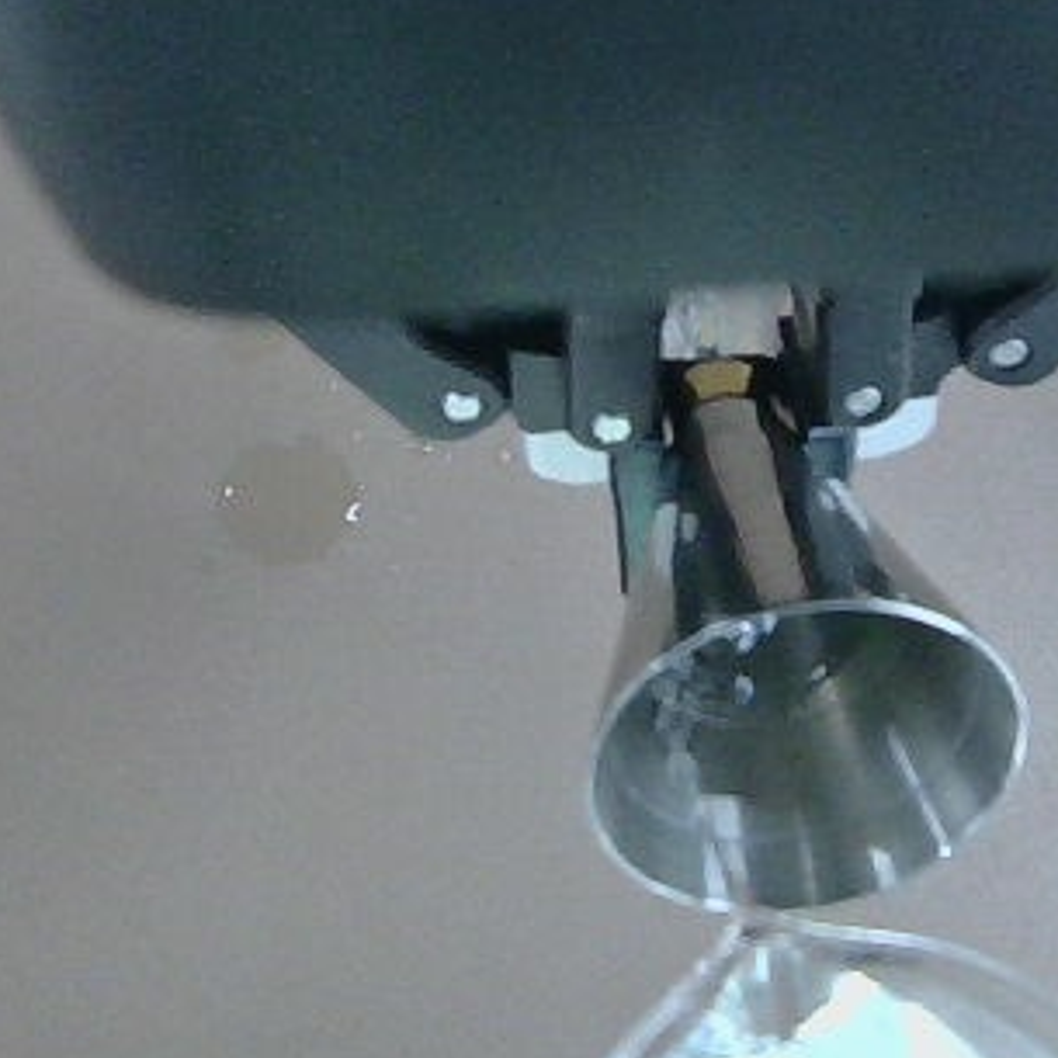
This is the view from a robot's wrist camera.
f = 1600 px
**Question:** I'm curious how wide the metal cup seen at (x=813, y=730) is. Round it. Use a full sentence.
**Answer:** A grasp on the metal cup seen at (x=813, y=730) requires a jaw opening of about 2in.

